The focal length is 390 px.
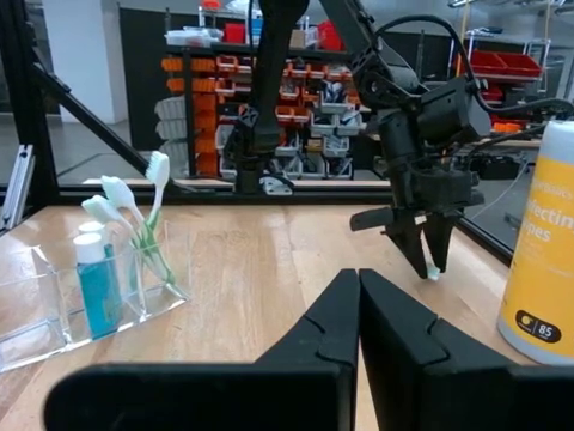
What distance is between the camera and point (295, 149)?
96.45 inches

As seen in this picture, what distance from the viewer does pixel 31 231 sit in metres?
0.608

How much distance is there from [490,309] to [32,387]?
1.463 feet

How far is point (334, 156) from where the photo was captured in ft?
7.929

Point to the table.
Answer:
[427, 256]

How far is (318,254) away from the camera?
552mm

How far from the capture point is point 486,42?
477.5cm

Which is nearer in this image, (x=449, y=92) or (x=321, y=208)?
(x=449, y=92)

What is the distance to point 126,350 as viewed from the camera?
0.355 metres

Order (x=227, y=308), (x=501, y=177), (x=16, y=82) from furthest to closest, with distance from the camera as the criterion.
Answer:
1. (x=501, y=177)
2. (x=16, y=82)
3. (x=227, y=308)

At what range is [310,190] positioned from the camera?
0.802 metres

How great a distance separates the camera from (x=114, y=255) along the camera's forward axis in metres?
0.365

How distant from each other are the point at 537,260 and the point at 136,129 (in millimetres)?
4688

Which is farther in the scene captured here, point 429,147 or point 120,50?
point 120,50

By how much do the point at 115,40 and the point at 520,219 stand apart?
15.829ft

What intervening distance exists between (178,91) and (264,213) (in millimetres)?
2383

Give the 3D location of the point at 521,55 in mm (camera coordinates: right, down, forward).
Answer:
(2972, -2019, 4611)

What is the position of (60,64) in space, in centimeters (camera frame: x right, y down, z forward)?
(-269.4, -180.6, 478.8)
